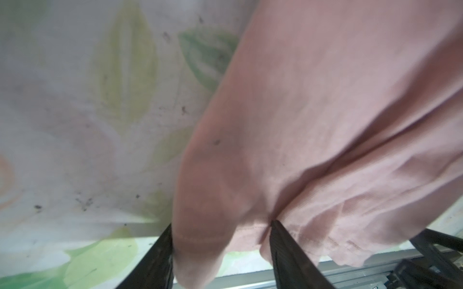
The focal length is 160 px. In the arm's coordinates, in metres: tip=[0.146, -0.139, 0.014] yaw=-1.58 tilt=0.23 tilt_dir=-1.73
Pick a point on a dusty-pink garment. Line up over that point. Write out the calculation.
Dusty-pink garment: pixel (359, 78)
Spot straight below the gripper: (224, 233)
Gap right in the picture ≈ 0.045 m
Gap up in the picture ≈ 0.080 m
Picture right, in the arm's axes = (cos(yaw), sin(yaw)) = (cos(-1.58), sin(-1.58)) = (-0.009, -1.000)
Picture up, in the arm's axes = (-sin(yaw), cos(yaw)) = (1.000, -0.009)
Move = gap right × picture right + gap up × picture up = 0.045 × (-0.009, -1.000) + 0.080 × (1.000, -0.009) = (0.080, -0.046) m
Goal = tip + move = (0.146, -0.139) + (0.080, -0.046) = (0.226, -0.185) m
Length of the move = √(0.080² + (-0.046)²) = 0.092 m
Lined up already (within 0.02 m)? 0.092 ≥ 0.02, so no
